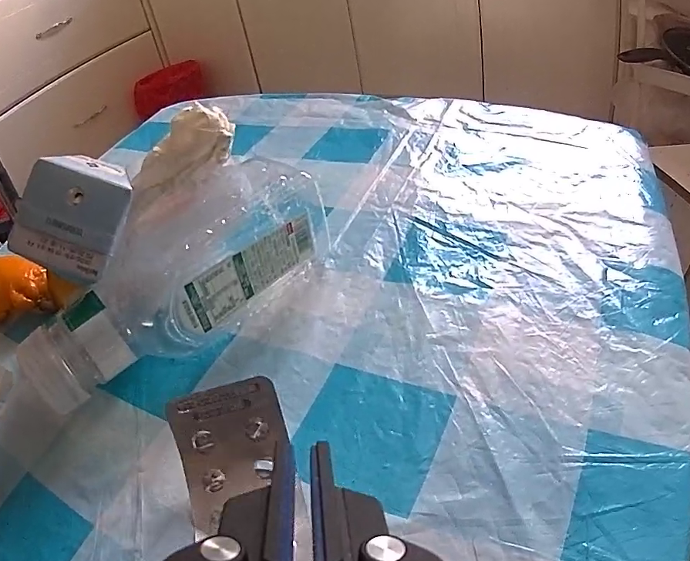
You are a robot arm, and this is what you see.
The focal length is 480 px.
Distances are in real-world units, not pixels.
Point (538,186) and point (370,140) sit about 0.137 m from each other.
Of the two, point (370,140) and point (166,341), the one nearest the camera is point (166,341).
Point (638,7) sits 0.758 m from the camera.
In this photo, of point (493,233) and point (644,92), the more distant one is point (644,92).
